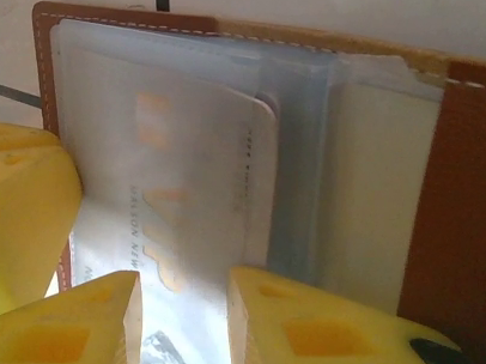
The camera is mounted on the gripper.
Operator question: is the brown cover at (480, 274) on the right of the gripper? Reply YES or NO.
Answer:
YES.
Gripper-frame vertical error to the brown cover at (480, 274)? Roughly is fine.
Answer:
Up: 2 centimeters.
Where along the depth axis is the brown cover at (480, 274), counting from the camera? Roughly is fine.
Answer:
Approximately 7 centimeters.
